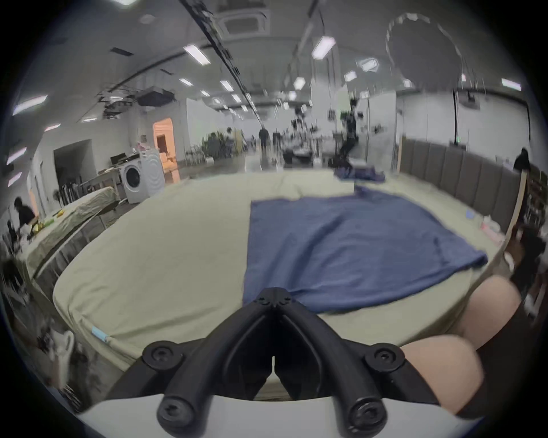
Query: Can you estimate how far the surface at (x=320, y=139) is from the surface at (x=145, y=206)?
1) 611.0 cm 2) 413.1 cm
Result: 2) 413.1 cm
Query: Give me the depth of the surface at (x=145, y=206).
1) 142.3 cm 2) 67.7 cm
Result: 2) 67.7 cm
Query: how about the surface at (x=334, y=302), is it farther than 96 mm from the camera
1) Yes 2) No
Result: 1) Yes
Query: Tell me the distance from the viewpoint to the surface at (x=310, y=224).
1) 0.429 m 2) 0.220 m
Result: 1) 0.429 m
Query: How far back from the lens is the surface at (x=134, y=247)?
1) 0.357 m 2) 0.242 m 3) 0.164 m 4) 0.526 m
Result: 1) 0.357 m
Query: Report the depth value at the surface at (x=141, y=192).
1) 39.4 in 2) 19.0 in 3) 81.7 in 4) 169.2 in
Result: 3) 81.7 in
